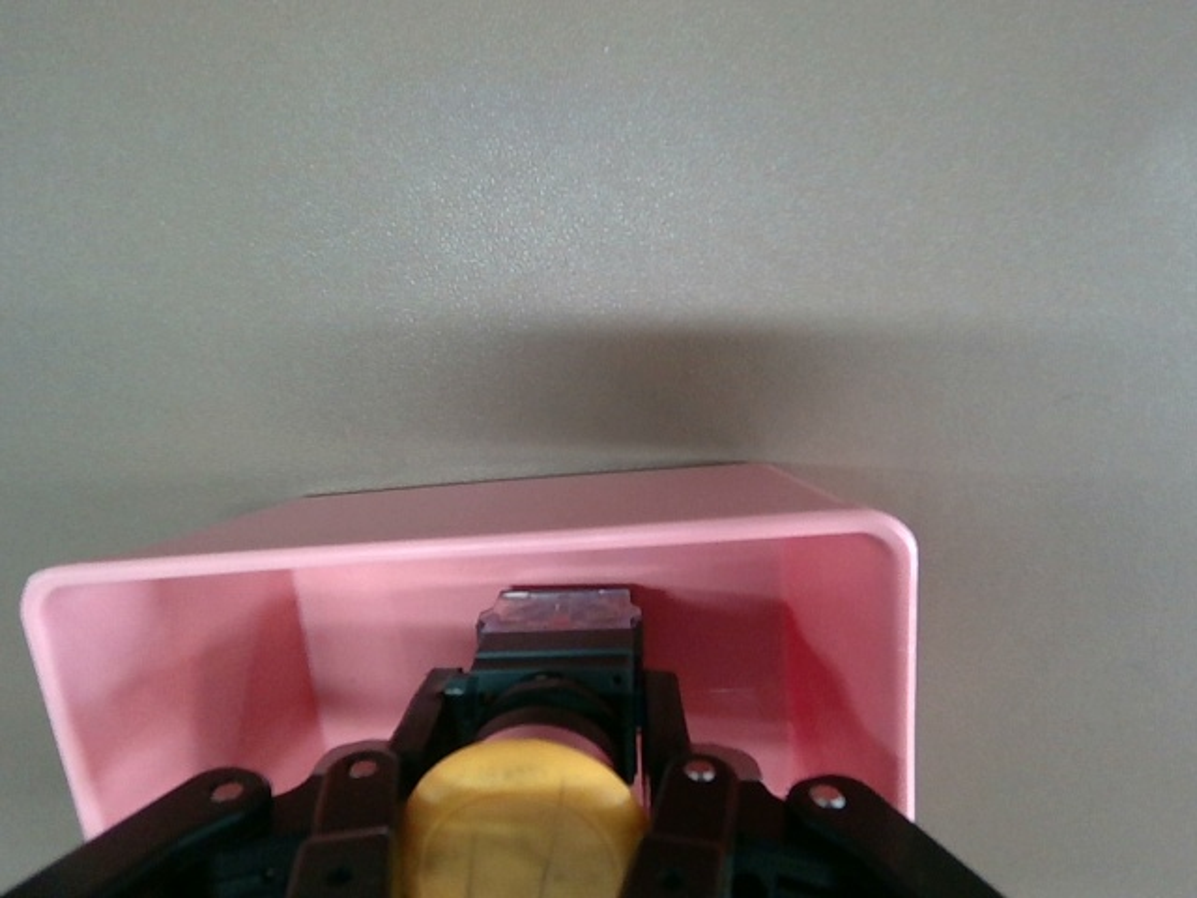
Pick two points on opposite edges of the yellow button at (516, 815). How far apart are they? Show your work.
Real size ≈ 3.7 cm
Edges: (403, 815), (644, 815)
Apparent size = 644 - 403 = 241 px
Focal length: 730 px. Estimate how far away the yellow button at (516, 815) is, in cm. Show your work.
Distance = focal length * real size / apparent size = 730 * 3.7 / 241 = 11.2 cm
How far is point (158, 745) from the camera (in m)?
0.138
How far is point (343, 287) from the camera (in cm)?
17.6
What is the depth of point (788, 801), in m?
0.110
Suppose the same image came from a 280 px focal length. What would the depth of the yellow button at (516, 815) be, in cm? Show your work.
Distance = focal length * real size / apparent size = 280 * 3.7 / 241 = 4.3 cm
